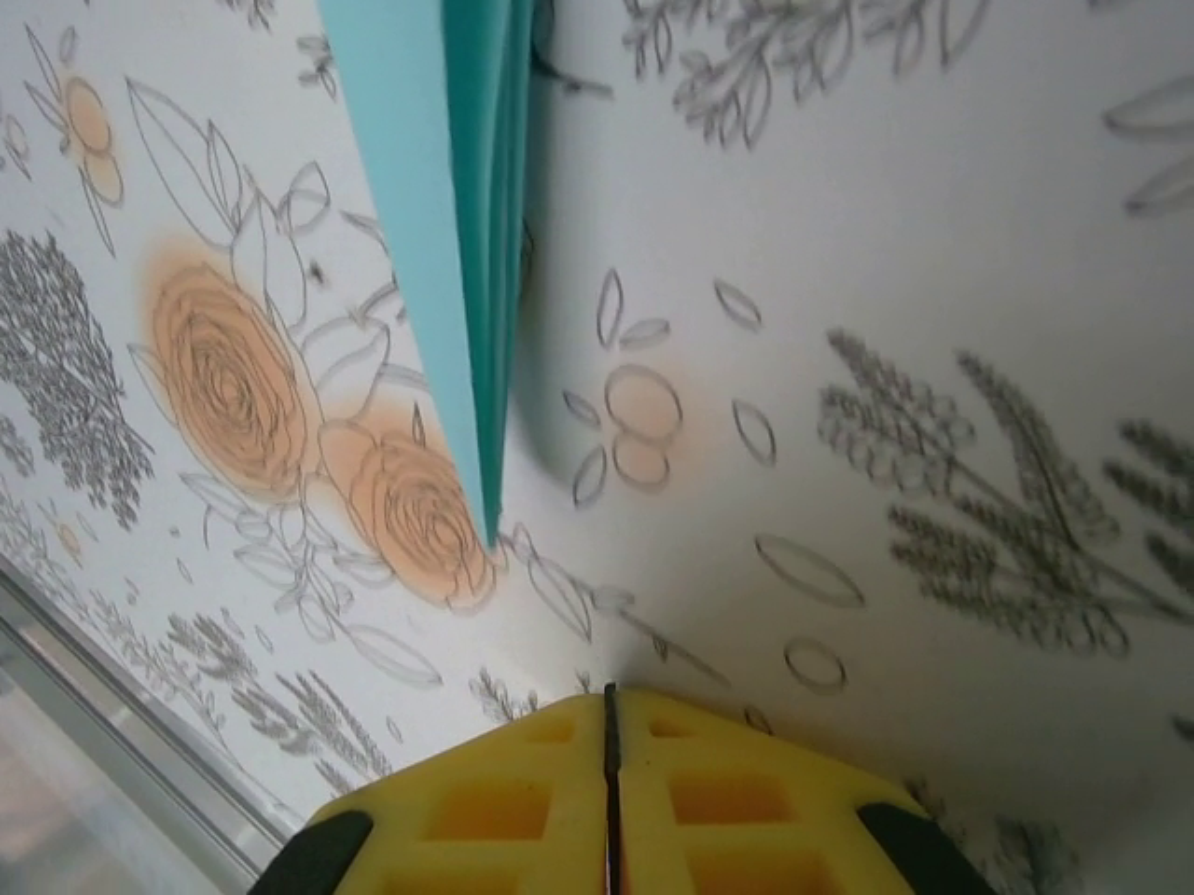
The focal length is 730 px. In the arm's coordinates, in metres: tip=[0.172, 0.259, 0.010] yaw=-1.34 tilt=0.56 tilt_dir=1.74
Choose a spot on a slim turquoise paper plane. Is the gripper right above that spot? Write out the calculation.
Slim turquoise paper plane: at (433, 69)
Going straight down, the gripper lands at: (617, 717)
Offset right in the image ≈ -0.006 m
Offset up in the image ≈ 0.074 m
Image right, in the arm's axes = (cos(yaw), sin(yaw)) = (cos(-1.34), sin(-1.34)) = (0.229, -0.973)
Image up, in the arm's axes = (-sin(yaw), cos(yaw)) = (0.973, 0.229)
Move = offset right × image right + offset up × image up = -0.006 × (0.229, -0.973) + 0.074 × (0.973, 0.229) = (0.071, 0.023) m
Target = tip + move = (0.172, 0.259) + (0.071, 0.023) = (0.243, 0.282) m
Distance to move = √(0.071² + 0.023²) = 0.075 m
Lined up (within 0.02 m)? 0.075 ≥ 0.02, so no
